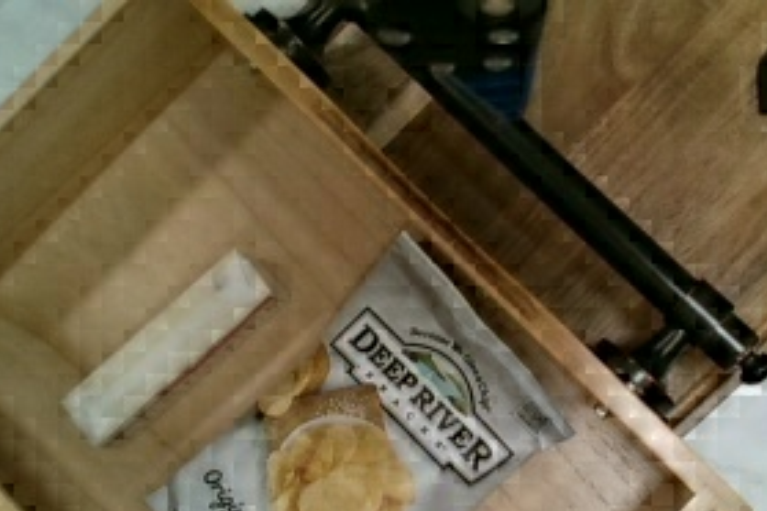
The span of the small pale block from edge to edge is 0.028 m.
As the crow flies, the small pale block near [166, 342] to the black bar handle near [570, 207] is 0.205 m.
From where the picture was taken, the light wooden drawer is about 0.457 m away.
